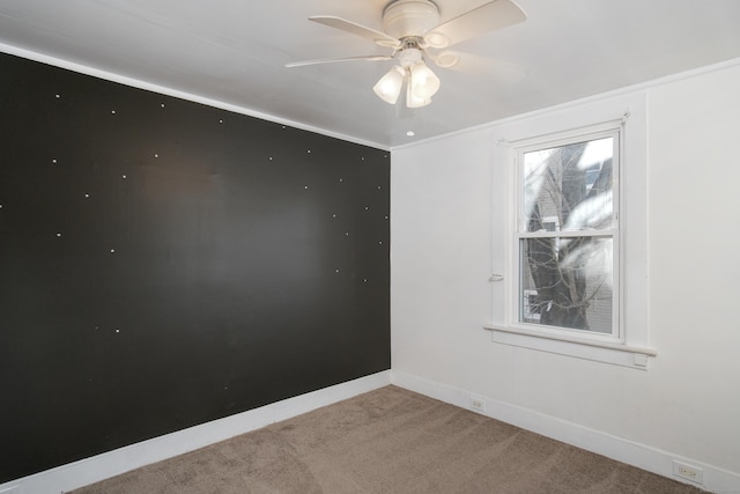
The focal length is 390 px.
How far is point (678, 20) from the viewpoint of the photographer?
5.70 feet

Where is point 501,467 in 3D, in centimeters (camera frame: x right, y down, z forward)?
(81, 136, 242)

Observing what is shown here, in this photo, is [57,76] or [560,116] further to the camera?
[560,116]

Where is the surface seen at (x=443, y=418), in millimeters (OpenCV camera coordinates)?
(580, 1352, 3109)

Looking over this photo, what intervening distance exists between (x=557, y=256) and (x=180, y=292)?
2.64 metres

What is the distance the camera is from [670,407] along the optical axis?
232 cm

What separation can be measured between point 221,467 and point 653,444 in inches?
103

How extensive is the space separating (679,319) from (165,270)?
3135 millimetres

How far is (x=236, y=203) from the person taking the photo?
286 centimetres

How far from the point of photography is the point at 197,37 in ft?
6.27

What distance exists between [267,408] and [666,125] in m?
3.27

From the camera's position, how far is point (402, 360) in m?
3.83

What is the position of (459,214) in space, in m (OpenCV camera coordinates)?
(0.77, -0.28, 3.40)

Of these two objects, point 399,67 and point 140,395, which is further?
point 140,395

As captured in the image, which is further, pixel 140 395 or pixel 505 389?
pixel 505 389

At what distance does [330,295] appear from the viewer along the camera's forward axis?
3.43 m

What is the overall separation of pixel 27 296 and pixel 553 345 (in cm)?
323

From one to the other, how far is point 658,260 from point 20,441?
368cm

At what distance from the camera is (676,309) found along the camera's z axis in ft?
7.57

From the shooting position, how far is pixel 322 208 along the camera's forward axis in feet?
11.1

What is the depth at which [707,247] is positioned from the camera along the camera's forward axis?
221 centimetres

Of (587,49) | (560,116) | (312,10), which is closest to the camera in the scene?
(312,10)

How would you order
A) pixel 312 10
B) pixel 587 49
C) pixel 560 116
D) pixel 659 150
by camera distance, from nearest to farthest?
pixel 312 10 < pixel 587 49 < pixel 659 150 < pixel 560 116
